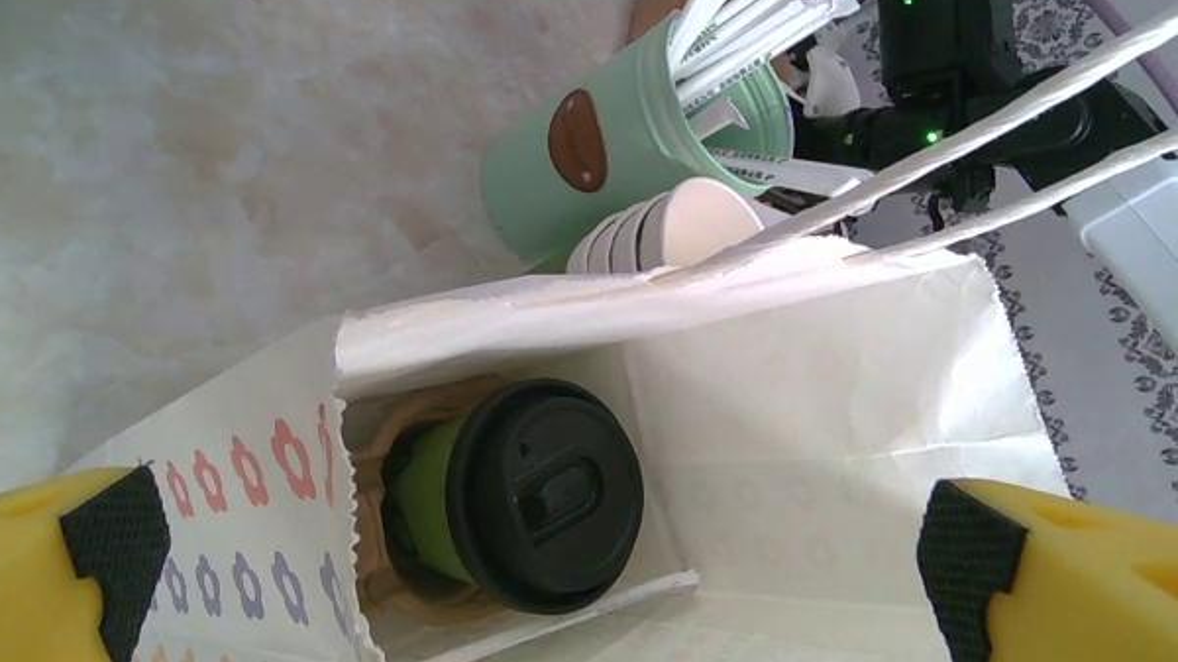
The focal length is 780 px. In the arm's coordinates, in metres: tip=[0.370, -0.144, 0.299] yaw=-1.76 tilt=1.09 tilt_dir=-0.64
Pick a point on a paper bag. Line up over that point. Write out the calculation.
Paper bag: pixel (796, 389)
Where the gripper would land: (297, 544)
Gap right in the picture ≈ 0.187 m
Gap up in the picture ≈ 0.064 m
Picture right, in the arm's axes = (cos(yaw), sin(yaw)) = (cos(-1.76), sin(-1.76)) = (-0.188, -0.982)
Picture up, in the arm's axes = (-sin(yaw), cos(yaw)) = (0.982, -0.188)
Move = gap right × picture right + gap up × picture up = 0.187 × (-0.188, -0.982) + 0.064 × (0.982, -0.188) = (0.028, -0.196) m
Target = tip + move = (0.370, -0.144) + (0.028, -0.196) = (0.398, -0.340) m
Distance to move = √(0.028² + (-0.196)²) = 0.198 m
Lined up before moving (within 0.02 m)? 0.198 ≥ 0.02, so no
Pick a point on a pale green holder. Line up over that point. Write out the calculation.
Pale green holder: pixel (542, 215)
Where the gripper would land: (297, 544)
Gap right in the picture ≈ 0.193 m
Gap up in the picture ≈ 0.200 m
Picture right, in the arm's axes = (cos(yaw), sin(yaw)) = (cos(-1.76), sin(-1.76)) = (-0.188, -0.982)
Picture up, in the arm's axes = (-sin(yaw), cos(yaw)) = (0.982, -0.188)
Move = gap right × picture right + gap up × picture up = 0.193 × (-0.188, -0.982) + 0.200 × (0.982, -0.188) = (0.160, -0.227) m
Target = tip + move = (0.370, -0.144) + (0.160, -0.227) = (0.530, -0.371) m
Distance to move = √(0.160² + (-0.227)²) = 0.278 m
Lined up before moving (within 0.02 m)? 0.278 ≥ 0.02, so no
